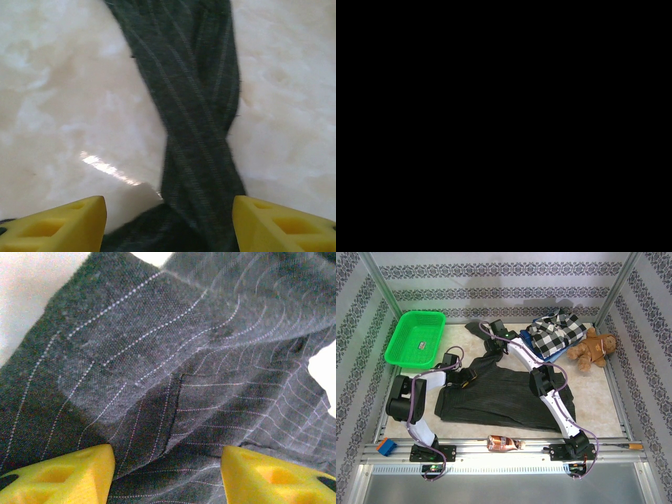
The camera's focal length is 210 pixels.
Tell me the distance from the viewpoint to the twisted sleeve at 193,115. Give it in m. Round it. Use a full sentence. -> Measured from the camera, the twisted sleeve at 193,115 is 0.13 metres away.
What's the straight distance from the surface at 204,102 over to the twisted sleeve at 193,115 in m? Round it. Use a full sentence. -> The estimated distance from the twisted sleeve at 193,115 to the surface at 204,102 is 0.01 metres.
Need depth of the surface at 91,101 from the camera. Give it in m. Round it. Use a full sentence. -> From where the picture was taken, the surface at 91,101 is about 0.15 metres away.
The surface at 305,226 closer than 0.03 metres to the lens? True or false? -> False.
Is the surface at 2,100 more distant from the camera than 0.07 metres? True or false? -> True.
